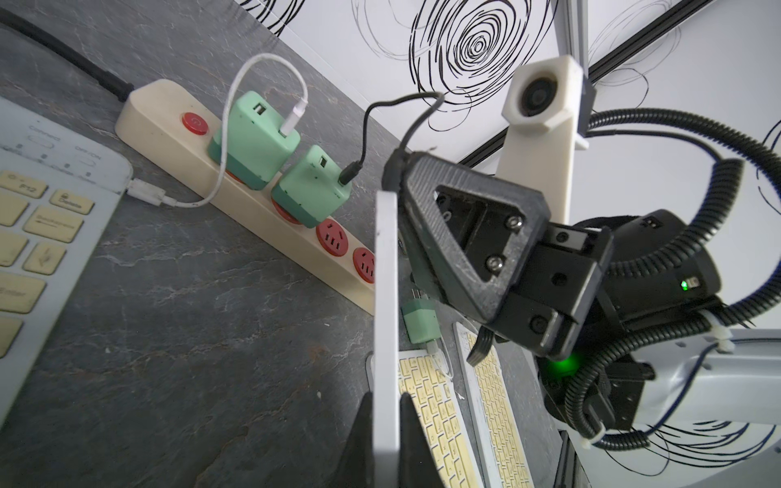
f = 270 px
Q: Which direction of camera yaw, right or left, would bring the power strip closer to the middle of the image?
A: left
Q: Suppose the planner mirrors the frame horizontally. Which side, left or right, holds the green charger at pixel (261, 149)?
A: right
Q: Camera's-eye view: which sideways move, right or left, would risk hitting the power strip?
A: left
